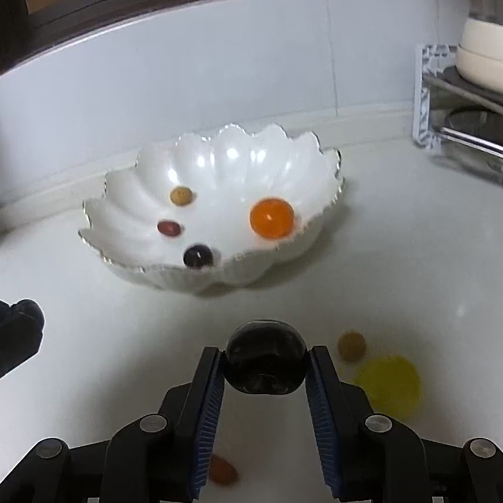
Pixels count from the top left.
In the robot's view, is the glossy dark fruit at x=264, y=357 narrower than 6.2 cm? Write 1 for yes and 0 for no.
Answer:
1
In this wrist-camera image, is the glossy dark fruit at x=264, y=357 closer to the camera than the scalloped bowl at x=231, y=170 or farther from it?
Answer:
closer
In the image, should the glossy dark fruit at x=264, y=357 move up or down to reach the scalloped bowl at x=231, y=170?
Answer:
up
